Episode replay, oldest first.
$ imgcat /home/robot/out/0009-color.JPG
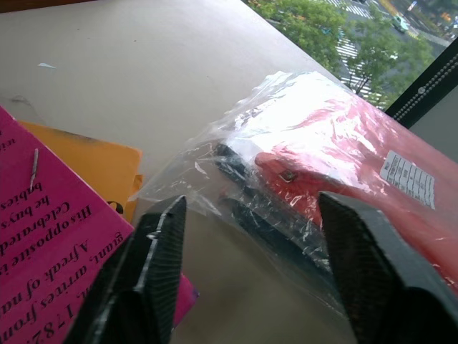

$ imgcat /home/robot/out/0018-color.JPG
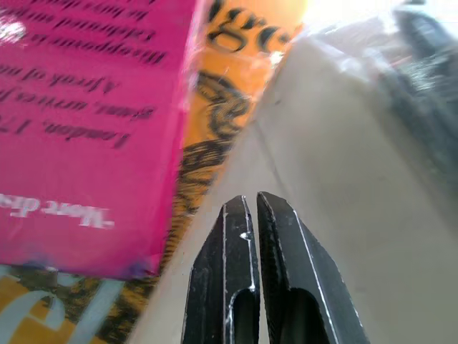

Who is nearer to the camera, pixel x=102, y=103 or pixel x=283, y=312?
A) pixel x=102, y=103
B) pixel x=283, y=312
B
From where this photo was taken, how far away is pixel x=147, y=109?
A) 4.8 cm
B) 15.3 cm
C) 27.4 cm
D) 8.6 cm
D
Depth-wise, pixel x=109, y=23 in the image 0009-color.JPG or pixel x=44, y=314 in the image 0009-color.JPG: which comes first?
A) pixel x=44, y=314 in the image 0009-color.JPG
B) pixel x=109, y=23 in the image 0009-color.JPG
A
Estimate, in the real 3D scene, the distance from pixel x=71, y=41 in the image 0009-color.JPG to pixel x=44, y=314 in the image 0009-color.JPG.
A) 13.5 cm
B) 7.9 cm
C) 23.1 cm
C
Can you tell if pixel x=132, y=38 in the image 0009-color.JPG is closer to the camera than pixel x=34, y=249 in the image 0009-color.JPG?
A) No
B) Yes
A
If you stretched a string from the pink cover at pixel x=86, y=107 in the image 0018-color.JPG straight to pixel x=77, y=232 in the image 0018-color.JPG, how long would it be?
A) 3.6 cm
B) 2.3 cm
A
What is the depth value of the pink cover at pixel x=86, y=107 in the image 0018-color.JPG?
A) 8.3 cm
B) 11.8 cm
A
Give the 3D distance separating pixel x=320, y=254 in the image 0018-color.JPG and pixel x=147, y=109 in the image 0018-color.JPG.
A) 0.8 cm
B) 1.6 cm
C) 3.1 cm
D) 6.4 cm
D
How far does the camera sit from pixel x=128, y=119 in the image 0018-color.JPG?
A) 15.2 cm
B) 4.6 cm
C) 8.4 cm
C
